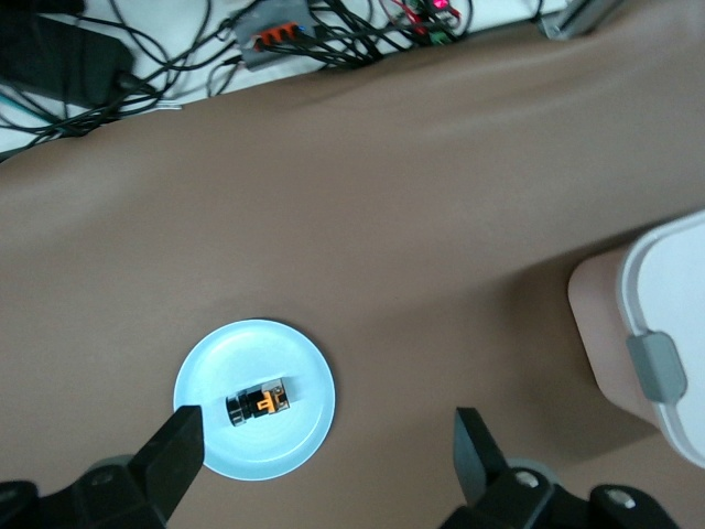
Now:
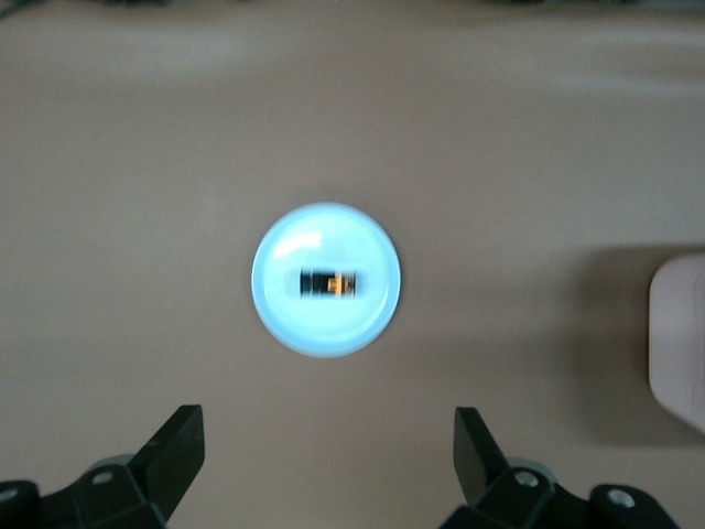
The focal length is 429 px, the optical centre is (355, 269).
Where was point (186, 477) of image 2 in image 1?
on the gripper
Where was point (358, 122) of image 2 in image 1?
[238, 226]
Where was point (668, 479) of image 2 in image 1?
[647, 472]
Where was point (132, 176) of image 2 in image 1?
[10, 356]
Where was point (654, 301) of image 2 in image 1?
[576, 310]
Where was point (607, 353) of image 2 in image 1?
[552, 371]
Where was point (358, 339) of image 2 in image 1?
[308, 447]
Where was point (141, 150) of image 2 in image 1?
[12, 325]
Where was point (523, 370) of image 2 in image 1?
[481, 417]
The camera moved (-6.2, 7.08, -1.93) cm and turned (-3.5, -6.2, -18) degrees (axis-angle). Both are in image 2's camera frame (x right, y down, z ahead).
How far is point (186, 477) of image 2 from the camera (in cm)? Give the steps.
In image 1: it moves with the camera, so can't triangulate
Estimated depth ≈ 13.8 cm
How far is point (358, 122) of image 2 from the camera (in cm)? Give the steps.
In image 1: (238, 226)
Lens distortion: small
Without the rotation = (238, 226) rotated by (3.5, 6.2, 18) degrees = (308, 174)
Disparity in y = 174 - 122 = 52 px
Pixels from centre = 174 - 269 = -95 px
Depth = (focal length · move down - pixels from centre · move ahead) / disparity = (429 · 7.08 - (-95) · (-1.93)) / 52 = (3037.32 - 183.35) / 52 = 2853.97 / 52 = 54.9 cm
